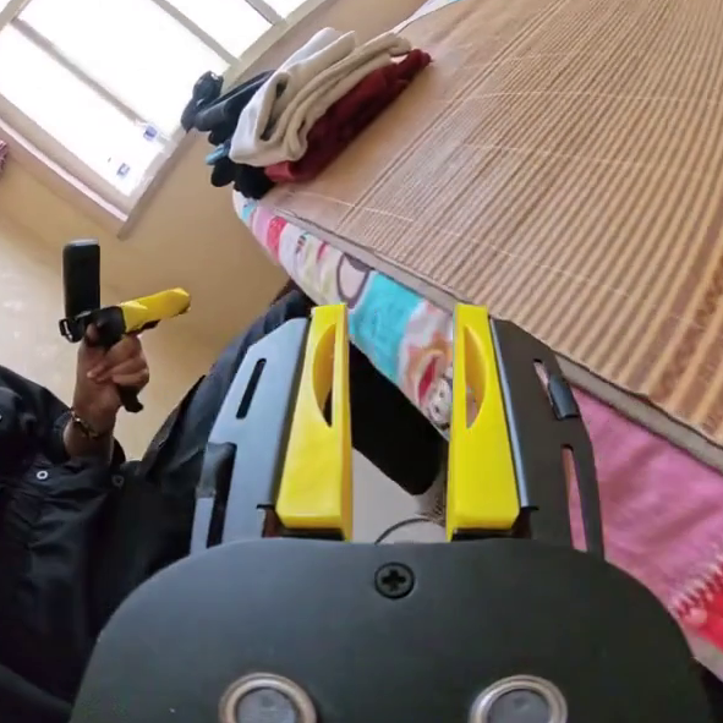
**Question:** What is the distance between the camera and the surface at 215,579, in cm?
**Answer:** It's roughly 5.0 centimetres from the lens.

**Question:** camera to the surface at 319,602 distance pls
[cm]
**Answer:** Approximately 4.7 centimetres.

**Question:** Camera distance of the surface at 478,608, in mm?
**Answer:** Roughly 44 millimetres from the viewpoint.

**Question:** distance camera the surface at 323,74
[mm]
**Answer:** That's 426 millimetres.

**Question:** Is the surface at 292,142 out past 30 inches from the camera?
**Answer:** No

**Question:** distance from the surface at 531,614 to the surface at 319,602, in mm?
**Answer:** Approximately 32 millimetres.

